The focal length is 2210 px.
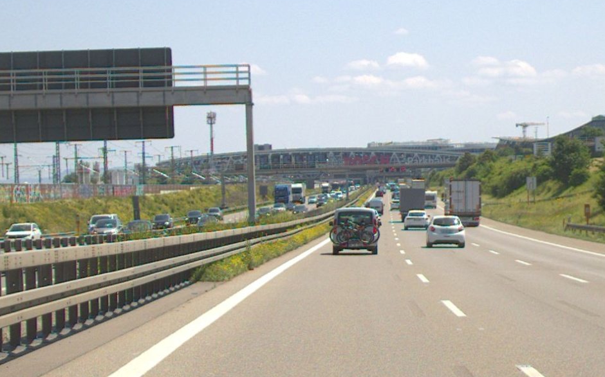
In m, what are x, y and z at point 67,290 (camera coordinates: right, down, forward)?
(-2.69, 1.17, 25.35)

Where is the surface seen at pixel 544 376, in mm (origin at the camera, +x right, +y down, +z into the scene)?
(2342, 1805, 21209)

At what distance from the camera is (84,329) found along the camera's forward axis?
29513mm

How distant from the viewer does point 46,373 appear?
2156cm

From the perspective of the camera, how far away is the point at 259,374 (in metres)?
21.6

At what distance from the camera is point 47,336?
2698 cm

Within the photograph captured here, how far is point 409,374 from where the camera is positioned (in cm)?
2146

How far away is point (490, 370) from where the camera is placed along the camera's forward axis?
863 inches

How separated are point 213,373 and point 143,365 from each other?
121 cm

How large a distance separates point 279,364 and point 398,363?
1.25 m

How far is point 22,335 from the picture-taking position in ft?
79.8

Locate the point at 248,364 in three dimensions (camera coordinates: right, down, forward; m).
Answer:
(-0.56, 1.82, 22.87)

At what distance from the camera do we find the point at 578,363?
23.0m

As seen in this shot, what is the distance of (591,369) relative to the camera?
22.3 m
